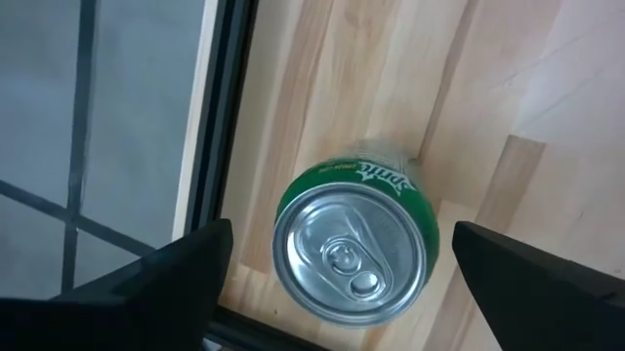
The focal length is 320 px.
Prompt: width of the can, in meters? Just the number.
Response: 0.059

